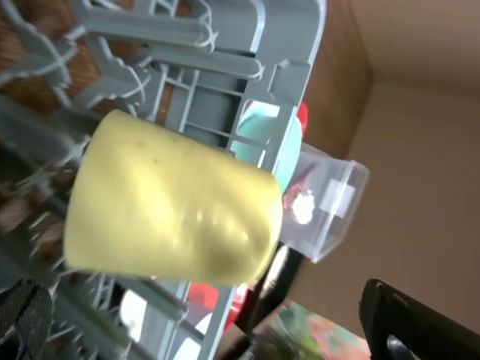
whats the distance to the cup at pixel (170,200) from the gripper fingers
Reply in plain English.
The distance from the fingertips to the cup at pixel (170,200) is 4.3 cm.

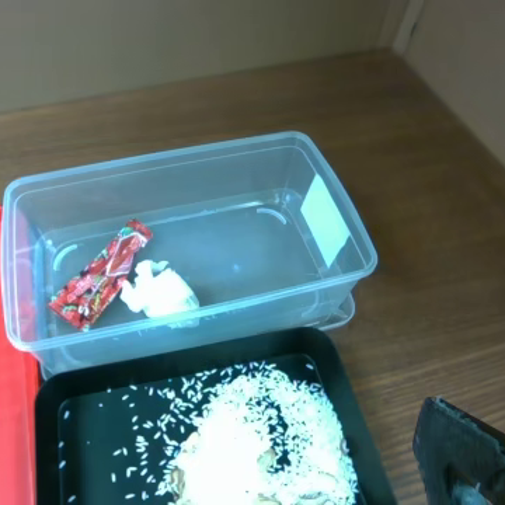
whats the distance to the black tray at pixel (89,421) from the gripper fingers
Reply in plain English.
The distance from the fingertips to the black tray at pixel (89,421) is 34.8 cm.

